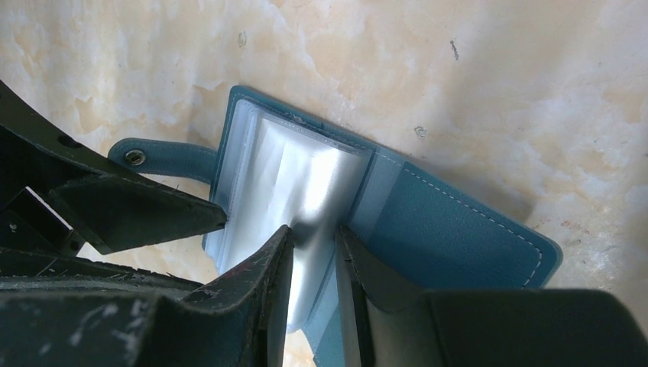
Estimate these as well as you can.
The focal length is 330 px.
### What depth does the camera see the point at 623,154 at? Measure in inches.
Approx. 3.9 inches.

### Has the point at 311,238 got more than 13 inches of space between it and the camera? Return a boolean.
False

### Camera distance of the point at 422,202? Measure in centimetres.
Approx. 12.8 centimetres.

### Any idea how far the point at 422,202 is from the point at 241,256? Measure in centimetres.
Approx. 9.6 centimetres.

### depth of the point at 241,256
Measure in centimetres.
Approx. 17.1 centimetres.

